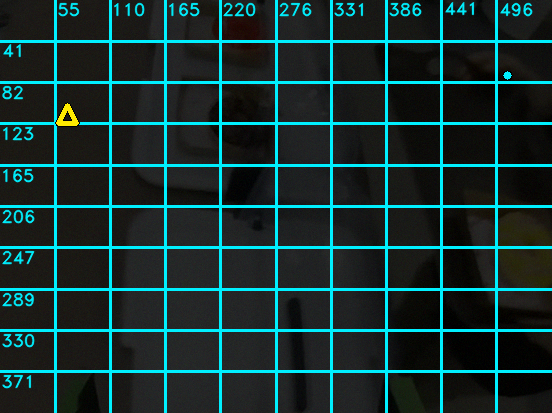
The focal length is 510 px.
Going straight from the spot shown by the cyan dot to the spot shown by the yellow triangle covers 61.8 centimeters.
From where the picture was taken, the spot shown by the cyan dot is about 64.3 centimeters away.
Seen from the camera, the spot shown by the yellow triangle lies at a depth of 68.4 centimeters.
